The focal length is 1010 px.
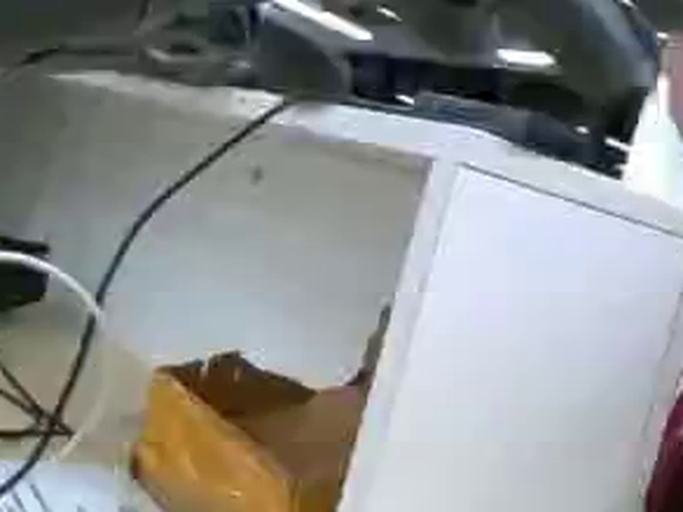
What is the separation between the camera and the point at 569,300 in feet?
1.547

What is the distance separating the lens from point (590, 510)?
0.504 meters

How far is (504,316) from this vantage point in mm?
449

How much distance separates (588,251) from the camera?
0.472 metres
